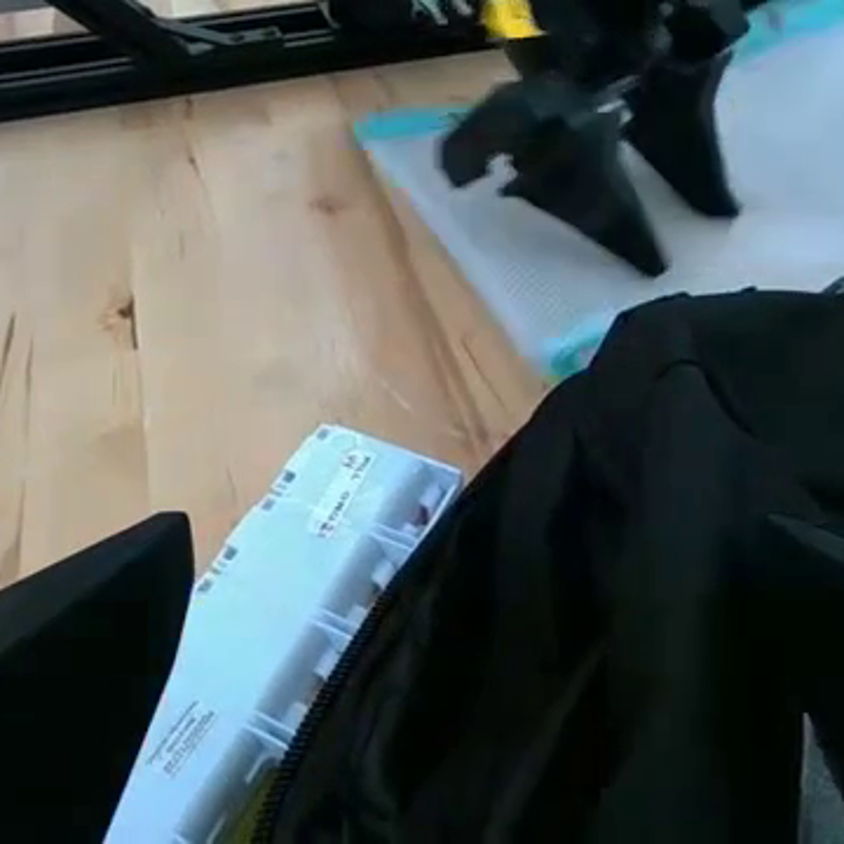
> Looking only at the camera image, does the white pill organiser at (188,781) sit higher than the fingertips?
no
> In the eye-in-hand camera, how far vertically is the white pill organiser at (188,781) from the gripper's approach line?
down 89 mm
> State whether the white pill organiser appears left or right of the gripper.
left
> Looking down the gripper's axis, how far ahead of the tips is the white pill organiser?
44 mm
